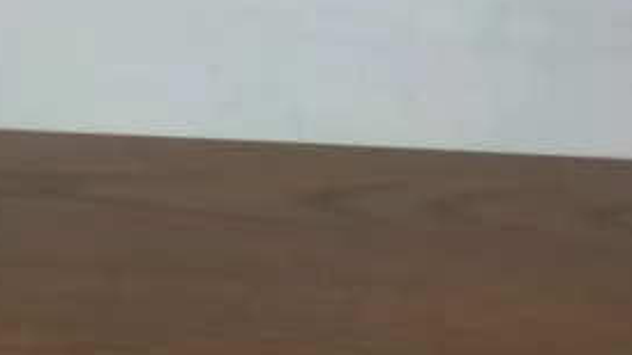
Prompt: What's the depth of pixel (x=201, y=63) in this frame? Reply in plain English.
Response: I'd estimate 60.8 centimetres.

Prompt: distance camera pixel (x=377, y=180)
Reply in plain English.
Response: 56.7 centimetres or so.

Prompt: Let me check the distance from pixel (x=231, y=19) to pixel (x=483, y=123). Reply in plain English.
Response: It's about 21.4 centimetres.

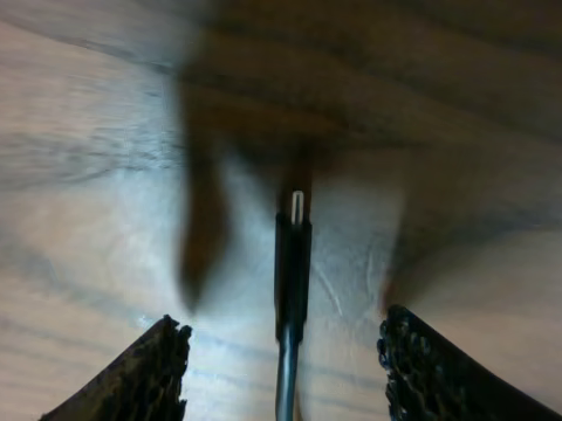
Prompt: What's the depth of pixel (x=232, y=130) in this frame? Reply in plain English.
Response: I'd estimate 7.4 centimetres.

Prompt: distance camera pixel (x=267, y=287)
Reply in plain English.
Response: 9.5 centimetres or so.

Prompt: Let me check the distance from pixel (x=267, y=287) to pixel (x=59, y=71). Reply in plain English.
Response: It's about 6.4 centimetres.

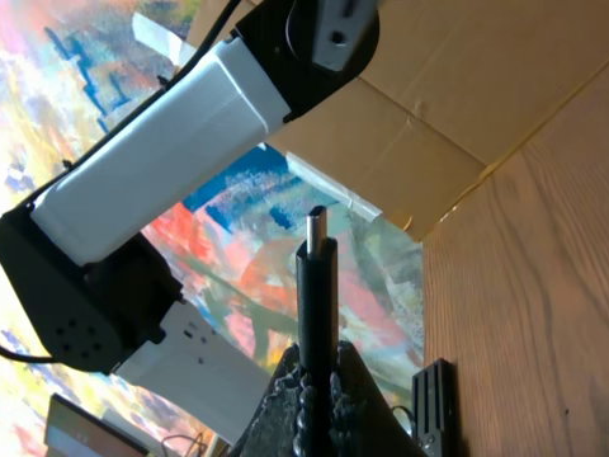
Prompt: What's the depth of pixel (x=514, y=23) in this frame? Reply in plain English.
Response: I'd estimate 61.4 centimetres.

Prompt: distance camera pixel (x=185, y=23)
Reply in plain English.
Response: 76.5 centimetres or so.

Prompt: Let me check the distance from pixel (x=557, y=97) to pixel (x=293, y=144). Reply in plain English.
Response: It's about 46.8 centimetres.

